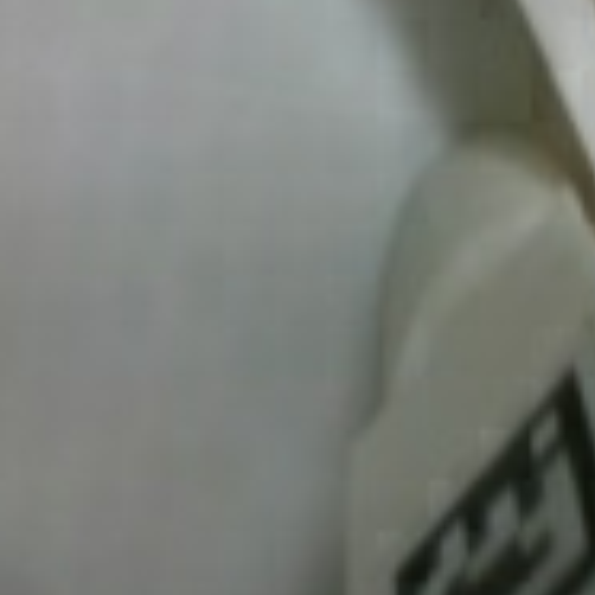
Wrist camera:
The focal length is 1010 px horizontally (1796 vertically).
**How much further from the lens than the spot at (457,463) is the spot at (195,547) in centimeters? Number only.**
5.6

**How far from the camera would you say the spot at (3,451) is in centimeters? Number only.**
15.8

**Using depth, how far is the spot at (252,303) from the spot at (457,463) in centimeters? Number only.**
5.4

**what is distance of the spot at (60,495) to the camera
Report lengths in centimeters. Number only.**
15.9

